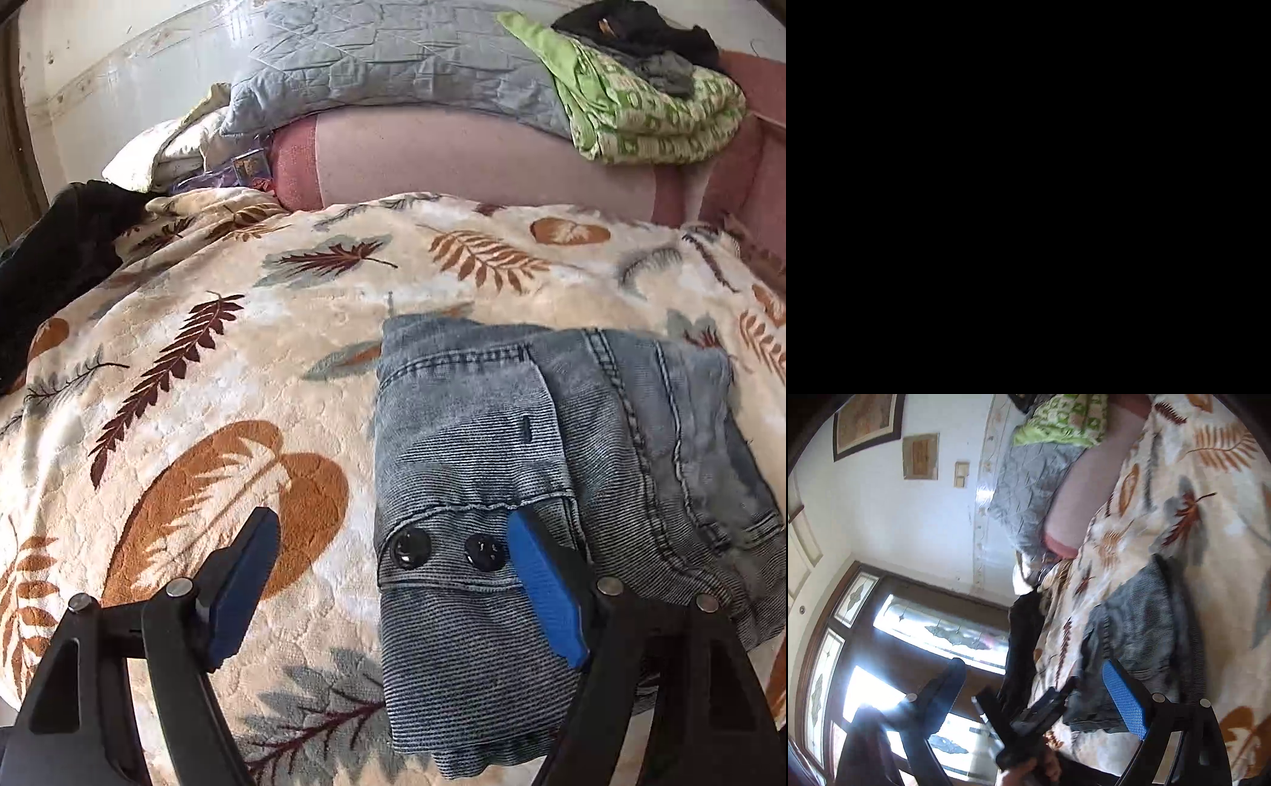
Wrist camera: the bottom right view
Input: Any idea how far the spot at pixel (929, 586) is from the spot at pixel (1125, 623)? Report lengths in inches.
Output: 66.5in
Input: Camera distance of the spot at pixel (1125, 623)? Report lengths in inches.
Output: 9.0in
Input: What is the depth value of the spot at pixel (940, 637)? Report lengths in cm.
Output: 134.4cm
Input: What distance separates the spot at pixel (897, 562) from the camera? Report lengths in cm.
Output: 143.1cm
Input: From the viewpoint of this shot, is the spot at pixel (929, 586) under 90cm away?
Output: no
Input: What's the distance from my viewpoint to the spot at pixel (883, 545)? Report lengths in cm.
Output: 126.2cm
